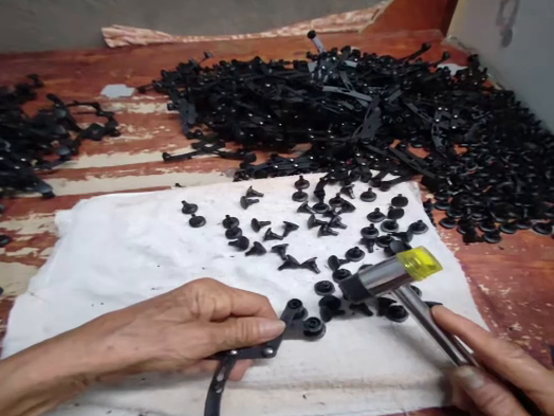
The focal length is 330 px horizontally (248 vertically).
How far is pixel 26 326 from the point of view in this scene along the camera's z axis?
251mm

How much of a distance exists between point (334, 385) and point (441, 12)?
0.81 metres

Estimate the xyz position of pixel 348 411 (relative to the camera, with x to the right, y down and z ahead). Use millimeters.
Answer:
(47, 178, 199)

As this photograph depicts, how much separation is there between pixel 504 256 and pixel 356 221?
0.453ft

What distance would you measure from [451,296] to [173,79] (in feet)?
1.82

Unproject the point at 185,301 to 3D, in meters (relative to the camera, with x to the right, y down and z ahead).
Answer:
(-0.051, 0.071, 0.185)

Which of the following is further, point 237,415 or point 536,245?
point 536,245

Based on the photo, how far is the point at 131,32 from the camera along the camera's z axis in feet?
2.29

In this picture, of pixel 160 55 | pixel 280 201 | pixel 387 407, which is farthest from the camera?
pixel 160 55

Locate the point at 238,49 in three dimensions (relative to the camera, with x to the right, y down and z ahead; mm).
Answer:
(-68, -389, 664)

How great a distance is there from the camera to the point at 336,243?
28.4 centimetres

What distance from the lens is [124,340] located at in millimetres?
160

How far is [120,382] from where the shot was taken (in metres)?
0.23

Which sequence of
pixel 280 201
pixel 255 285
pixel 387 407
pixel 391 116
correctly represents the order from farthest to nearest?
pixel 391 116 → pixel 280 201 → pixel 255 285 → pixel 387 407

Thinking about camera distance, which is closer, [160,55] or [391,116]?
[391,116]

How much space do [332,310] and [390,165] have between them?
206 millimetres

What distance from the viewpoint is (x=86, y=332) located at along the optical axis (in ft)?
0.54

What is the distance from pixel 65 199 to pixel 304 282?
1.020ft

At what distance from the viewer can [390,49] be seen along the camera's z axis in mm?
598

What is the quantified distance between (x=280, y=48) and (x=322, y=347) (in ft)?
2.19

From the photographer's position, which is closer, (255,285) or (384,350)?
(384,350)

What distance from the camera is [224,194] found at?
0.34 meters

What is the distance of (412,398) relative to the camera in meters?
0.20
